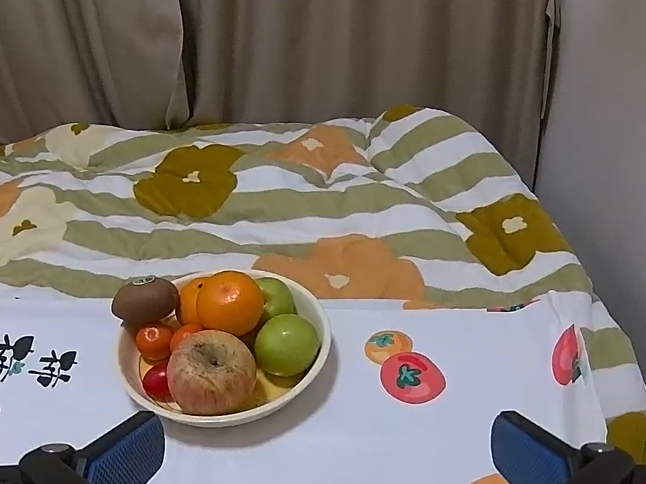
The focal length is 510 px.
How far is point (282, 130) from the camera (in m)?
1.403
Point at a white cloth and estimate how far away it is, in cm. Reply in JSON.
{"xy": [385, 443], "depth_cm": 41.0}
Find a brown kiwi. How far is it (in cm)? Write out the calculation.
Location: (144, 299)
Edge pixels: (134, 279), (155, 322)
Size in pixels = √((155 − 134)² + (322 − 279)²) = 48 px
True size ≈ 4.5 cm
Depth = focal length × true size / size in pixels = 510 × 4.5 / 48 = 47.8 cm
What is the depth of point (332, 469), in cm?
39.1
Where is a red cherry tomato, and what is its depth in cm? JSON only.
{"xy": [156, 381], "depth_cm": 42.8}
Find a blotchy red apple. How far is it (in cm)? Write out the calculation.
Location: (211, 372)
Edge pixels: (166, 374), (256, 372)
Size in pixels = √((256 − 166)² + (374 − 372)²) = 90 px
True size ≈ 7.2 cm
Depth = focal length × true size / size in pixels = 510 × 7.2 / 90 = 40.8 cm
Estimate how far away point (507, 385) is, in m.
0.454
